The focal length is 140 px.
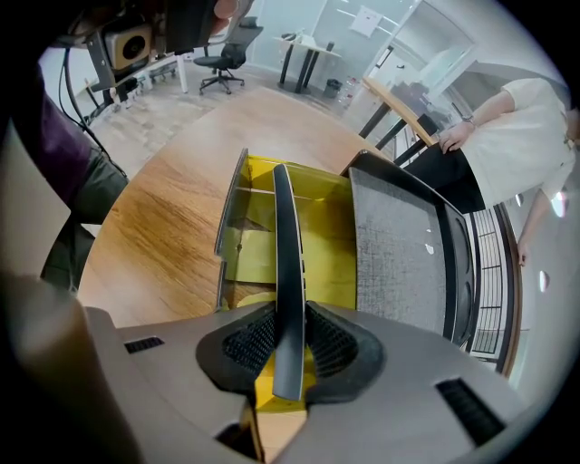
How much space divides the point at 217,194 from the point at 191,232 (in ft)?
0.148

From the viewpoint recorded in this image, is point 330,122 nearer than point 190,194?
No

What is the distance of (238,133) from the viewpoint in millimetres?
152

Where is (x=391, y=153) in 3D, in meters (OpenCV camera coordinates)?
(1.523, -1.216, 1.653)

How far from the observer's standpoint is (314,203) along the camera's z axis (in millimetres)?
155

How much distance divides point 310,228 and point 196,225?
115mm

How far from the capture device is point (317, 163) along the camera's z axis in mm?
173

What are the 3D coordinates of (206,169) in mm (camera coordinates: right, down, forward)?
(-95, -70, 129)

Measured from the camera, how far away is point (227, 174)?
0.135 meters

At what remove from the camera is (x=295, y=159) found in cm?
16.4

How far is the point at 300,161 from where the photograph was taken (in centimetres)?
16.6

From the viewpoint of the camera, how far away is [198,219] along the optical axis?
0.116 m

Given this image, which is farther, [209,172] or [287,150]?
[287,150]

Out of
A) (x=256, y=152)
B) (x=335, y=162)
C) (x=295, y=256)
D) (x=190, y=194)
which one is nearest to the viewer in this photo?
(x=295, y=256)

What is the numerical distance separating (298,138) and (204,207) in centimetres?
15.8

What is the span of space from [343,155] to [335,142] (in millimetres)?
27

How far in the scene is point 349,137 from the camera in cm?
21.2
